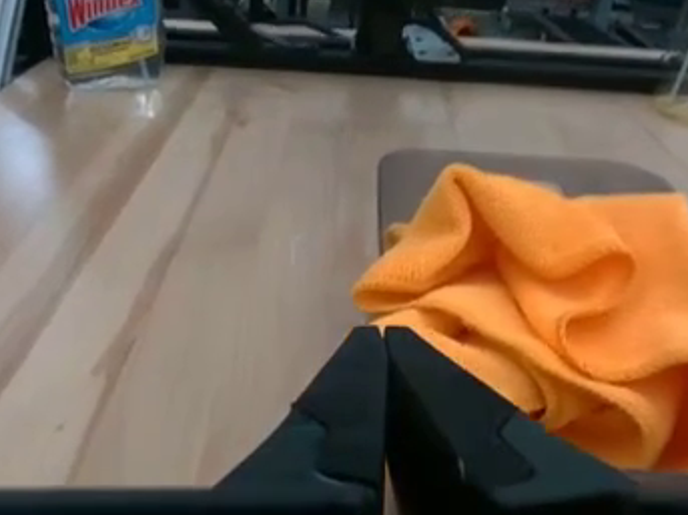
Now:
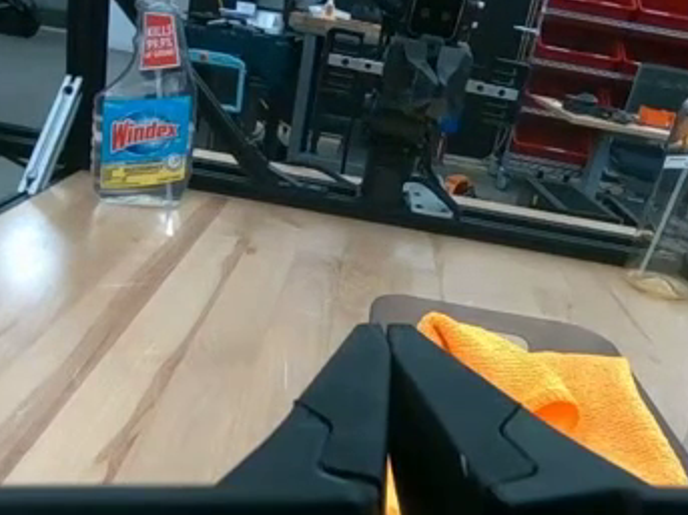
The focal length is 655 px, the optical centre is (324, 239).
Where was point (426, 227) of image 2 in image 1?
[432, 75]
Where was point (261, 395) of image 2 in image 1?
[268, 279]
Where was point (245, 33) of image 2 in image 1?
out of view
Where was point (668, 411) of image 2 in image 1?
out of view
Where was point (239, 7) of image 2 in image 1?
out of view
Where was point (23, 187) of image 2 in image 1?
out of view
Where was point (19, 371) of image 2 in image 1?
out of view
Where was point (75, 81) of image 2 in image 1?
out of view
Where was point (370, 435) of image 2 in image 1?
on the gripper
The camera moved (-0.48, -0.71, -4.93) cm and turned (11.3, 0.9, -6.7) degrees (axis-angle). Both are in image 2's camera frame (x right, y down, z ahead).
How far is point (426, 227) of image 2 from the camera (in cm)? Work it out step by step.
Same point in image 1: (432, 75)
Lens distortion: small
With the camera's turn undone = (432, 75) rotated by (-11.3, -0.9, 6.7) degrees = (429, 220)
Parallax in y = 220 - 227 = -7 px, too small to triangulate
Depth by eye ≈ 74.9 cm
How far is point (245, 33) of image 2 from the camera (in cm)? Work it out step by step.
Same point in image 1: out of view, so can't triangulate
Depth by eye ≈ 253.3 cm
